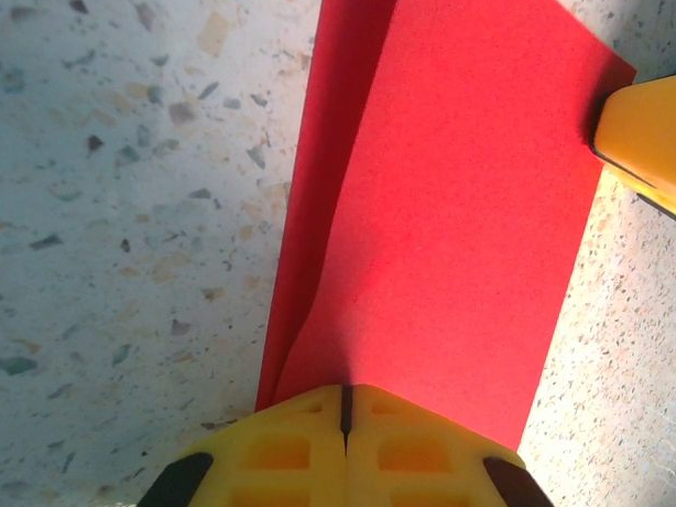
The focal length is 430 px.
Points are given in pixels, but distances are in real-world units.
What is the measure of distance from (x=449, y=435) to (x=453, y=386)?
0.158ft

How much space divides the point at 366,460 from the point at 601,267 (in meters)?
0.118

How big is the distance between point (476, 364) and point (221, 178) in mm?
87

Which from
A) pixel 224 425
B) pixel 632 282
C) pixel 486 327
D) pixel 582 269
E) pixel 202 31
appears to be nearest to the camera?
pixel 202 31

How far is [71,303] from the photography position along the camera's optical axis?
5.9cm

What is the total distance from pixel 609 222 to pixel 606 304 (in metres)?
0.035

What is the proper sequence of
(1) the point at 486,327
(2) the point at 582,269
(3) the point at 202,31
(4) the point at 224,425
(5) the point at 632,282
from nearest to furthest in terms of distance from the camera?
(3) the point at 202,31 < (4) the point at 224,425 < (1) the point at 486,327 < (2) the point at 582,269 < (5) the point at 632,282

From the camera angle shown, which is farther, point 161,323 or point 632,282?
point 632,282

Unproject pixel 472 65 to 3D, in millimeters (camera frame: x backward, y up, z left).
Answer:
(-83, 37, -27)

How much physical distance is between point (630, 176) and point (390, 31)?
0.083 meters

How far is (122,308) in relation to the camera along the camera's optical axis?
0.063 metres

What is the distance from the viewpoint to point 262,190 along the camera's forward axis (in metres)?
0.069

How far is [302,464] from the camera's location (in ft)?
0.234

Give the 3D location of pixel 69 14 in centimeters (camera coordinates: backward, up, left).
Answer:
(-4.9, 2.8, 3.1)

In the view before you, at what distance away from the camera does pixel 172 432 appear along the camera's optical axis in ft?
0.242

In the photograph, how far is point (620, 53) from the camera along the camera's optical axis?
0.109 metres

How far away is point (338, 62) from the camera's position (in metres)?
0.068

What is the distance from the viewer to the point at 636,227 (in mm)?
146

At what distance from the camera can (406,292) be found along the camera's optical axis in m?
0.093

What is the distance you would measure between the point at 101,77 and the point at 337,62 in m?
0.034

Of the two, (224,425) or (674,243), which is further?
(674,243)

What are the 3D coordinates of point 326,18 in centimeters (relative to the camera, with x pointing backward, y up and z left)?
(-6.5, 3.6, 0.2)

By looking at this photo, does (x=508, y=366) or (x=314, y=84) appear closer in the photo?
(x=314, y=84)
